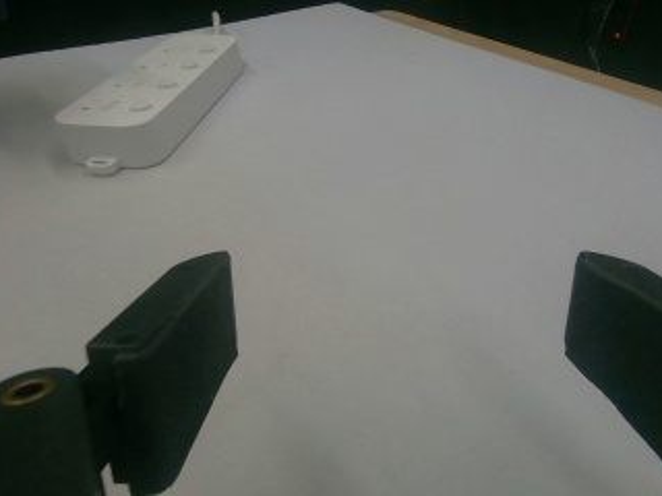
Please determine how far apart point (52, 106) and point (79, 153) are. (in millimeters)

Approximately 116 mm.

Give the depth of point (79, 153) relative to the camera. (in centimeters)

The depth is 30.8 cm.

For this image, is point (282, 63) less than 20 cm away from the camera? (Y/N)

N

